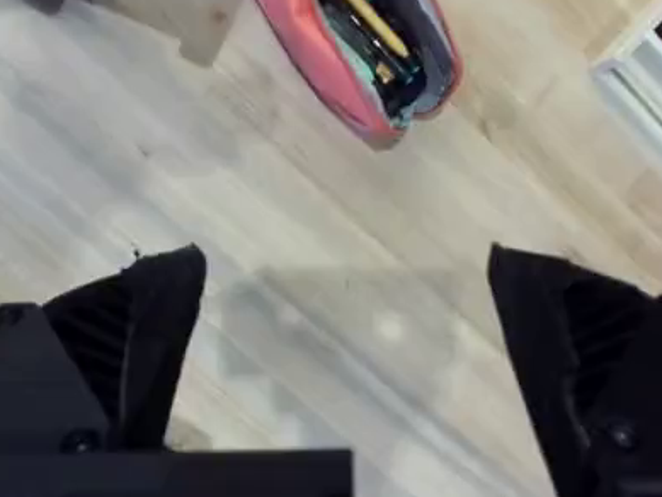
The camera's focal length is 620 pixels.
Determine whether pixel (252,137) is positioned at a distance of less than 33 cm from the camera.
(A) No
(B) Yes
A
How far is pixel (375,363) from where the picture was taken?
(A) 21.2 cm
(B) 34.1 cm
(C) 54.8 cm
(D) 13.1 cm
C
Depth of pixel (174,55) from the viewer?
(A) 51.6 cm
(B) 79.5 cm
A
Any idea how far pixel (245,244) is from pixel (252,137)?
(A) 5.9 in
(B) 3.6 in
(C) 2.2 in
B
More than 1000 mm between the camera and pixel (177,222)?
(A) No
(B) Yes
A
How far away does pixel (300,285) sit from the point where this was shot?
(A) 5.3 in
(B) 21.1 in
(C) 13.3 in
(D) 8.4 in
B
